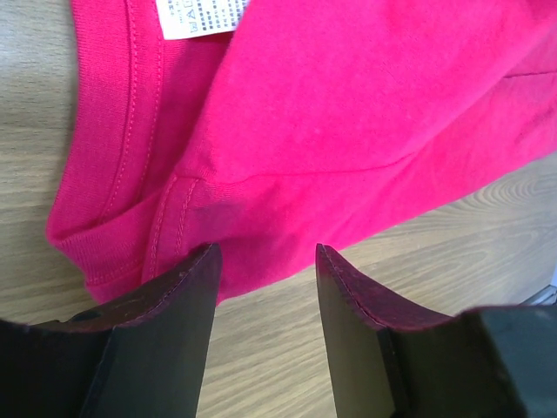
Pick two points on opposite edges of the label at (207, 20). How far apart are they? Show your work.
Real size ≈ 3.0 cm
Endpoints: (159, 20), (239, 20)
Size in the image = 239 − 159 = 80 px
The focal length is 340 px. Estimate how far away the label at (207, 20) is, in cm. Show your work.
Distance from the camera = focal length × real size ÷ size in the image = 340 × 3.0 ÷ 80 = 12.8 cm
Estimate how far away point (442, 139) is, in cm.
25.3
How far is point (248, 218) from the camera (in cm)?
15.9
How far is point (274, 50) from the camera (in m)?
0.141
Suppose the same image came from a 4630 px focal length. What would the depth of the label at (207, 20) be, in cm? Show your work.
Distance from the camera = focal length × real size ÷ size in the image = 4630 × 3.0 ÷ 80 = 173.6 cm
